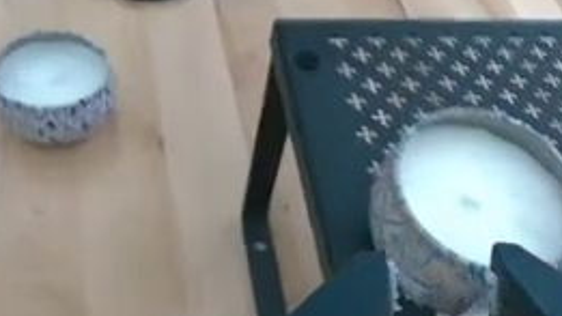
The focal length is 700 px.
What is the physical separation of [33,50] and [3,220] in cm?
9.4

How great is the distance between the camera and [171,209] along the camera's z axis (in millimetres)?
383

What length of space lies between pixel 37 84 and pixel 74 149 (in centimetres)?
3.9

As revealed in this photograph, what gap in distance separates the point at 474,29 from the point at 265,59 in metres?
0.192

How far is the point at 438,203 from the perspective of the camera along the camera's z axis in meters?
0.194

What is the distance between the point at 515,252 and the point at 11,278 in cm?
30.1

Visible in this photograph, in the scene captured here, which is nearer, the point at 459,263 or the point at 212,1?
the point at 459,263

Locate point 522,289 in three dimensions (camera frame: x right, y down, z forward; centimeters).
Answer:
(3.2, 1.7, 8.8)

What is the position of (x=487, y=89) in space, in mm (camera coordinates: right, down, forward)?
(83, -28, 272)

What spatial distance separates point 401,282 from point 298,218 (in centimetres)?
18.5

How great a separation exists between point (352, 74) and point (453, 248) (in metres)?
0.104

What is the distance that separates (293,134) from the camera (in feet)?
0.822

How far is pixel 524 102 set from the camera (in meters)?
0.270

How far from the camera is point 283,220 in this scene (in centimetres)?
38.3

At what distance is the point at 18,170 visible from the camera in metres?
0.388

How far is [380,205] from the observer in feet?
0.661

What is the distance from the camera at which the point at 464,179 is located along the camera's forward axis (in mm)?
202

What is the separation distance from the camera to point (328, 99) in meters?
0.258

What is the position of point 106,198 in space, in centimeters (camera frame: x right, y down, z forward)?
(-8.9, 2.1, 38.3)
